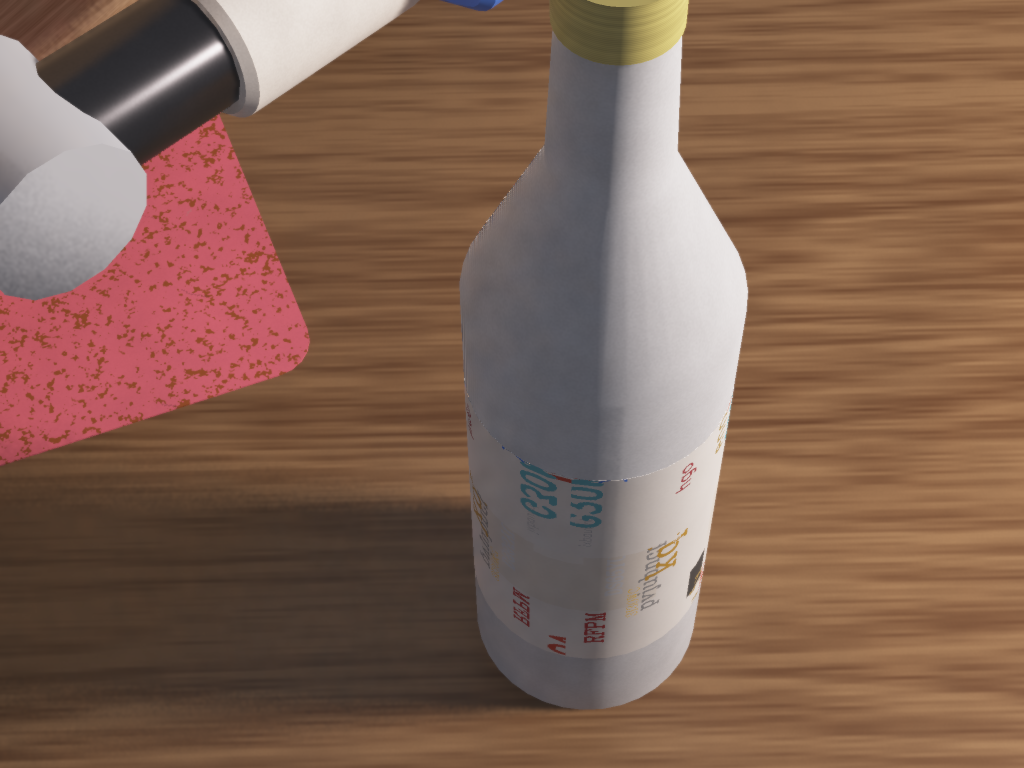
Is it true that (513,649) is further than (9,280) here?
Yes

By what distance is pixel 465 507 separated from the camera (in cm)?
65.1

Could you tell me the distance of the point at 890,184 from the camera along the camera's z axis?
0.734 meters

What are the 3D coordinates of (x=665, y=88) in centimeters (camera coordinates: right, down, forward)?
(3.4, -6.5, 39.7)

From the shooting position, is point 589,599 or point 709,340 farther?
point 589,599

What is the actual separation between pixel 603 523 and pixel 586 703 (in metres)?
0.122

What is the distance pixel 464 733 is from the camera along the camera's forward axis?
602mm

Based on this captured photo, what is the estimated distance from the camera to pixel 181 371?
68.4 centimetres

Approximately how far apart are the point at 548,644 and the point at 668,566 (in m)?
0.056

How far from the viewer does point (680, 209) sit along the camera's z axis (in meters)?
0.432

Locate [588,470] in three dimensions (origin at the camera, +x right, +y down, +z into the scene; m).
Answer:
(0.020, 0.023, 0.478)

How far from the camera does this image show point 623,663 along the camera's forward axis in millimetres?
580

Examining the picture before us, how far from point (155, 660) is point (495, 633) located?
0.394 ft

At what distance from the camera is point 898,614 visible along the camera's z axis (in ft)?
2.051

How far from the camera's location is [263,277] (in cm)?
70.9

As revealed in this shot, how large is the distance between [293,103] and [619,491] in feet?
1.102
